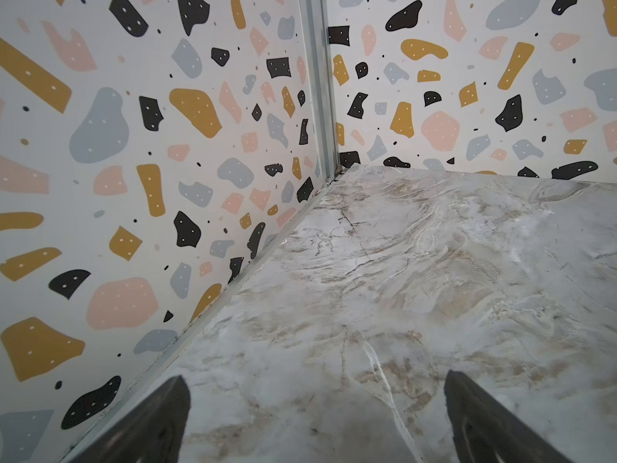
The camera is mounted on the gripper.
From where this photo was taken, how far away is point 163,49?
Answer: I'd estimate 26.8 cm.
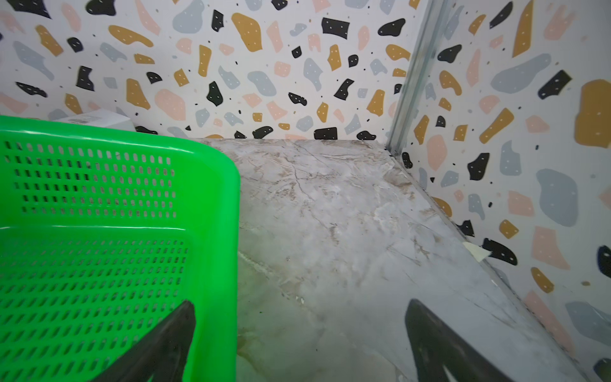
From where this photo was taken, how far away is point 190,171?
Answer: I'd estimate 21.9 cm.
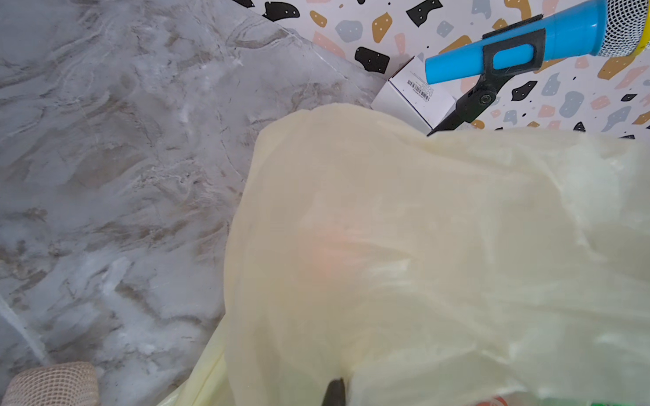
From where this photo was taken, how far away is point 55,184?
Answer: I'd estimate 26.7 cm.
